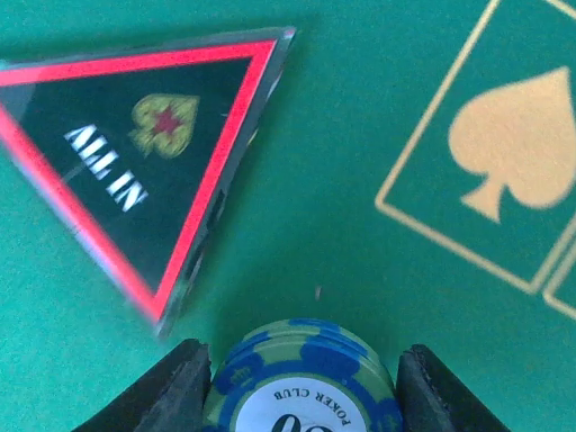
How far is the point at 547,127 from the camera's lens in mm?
92

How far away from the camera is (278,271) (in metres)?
0.100

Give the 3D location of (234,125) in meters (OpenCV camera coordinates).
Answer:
(-0.010, -0.018, 0.085)

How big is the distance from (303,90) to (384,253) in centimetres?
4.0

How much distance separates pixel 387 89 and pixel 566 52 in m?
0.038

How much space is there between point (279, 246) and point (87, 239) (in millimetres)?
40

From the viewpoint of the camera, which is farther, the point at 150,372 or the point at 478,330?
the point at 478,330

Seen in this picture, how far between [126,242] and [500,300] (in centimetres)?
8.3

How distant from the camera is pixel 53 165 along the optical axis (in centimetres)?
8.8

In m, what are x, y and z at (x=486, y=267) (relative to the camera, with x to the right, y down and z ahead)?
(0.045, 0.012, 0.098)

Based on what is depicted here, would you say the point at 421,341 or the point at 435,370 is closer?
the point at 435,370

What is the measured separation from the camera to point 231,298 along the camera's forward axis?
0.101 meters

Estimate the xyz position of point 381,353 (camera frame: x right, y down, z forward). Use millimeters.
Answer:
(22, 32, 102)

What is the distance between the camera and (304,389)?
3.13 inches

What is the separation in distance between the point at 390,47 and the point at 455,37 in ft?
0.044

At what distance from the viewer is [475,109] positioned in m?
0.092

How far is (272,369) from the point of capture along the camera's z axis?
0.080m

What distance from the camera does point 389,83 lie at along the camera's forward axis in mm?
92

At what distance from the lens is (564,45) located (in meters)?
0.089

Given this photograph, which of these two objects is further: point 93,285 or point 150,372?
point 93,285
